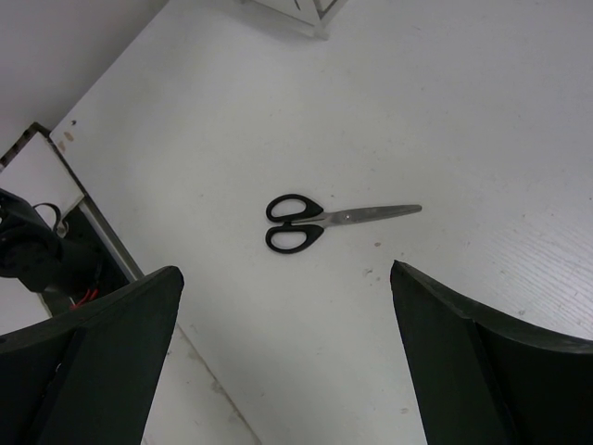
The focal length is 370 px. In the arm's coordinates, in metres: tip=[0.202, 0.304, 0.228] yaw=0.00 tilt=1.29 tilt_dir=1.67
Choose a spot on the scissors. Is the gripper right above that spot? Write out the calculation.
Scissors: at (313, 213)
Going straight down, the gripper lands at: (372, 328)
Offset right in the picture ~ -0.048 m
Offset up in the picture ~ 0.116 m
Picture right, in the arm's axes = (cos(yaw), sin(yaw)) = (cos(0.00), sin(0.00)) = (1.000, 0.000)
Picture up, in the arm's axes = (-sin(yaw), cos(yaw)) = (0.000, 1.000)
Move = offset right * picture right + offset up * picture up = -0.048 * (1.000, 0.000) + 0.116 * (0.000, 1.000) = (-0.048, 0.116) m
Target = tip + move = (0.202, 0.304) + (-0.048, 0.116) = (0.154, 0.420) m
Length of the move = sqrt((-0.048)**2 + 0.116**2) = 0.126 m
Lined up (within 0.02 m)? 0.126 >= 0.02, so no
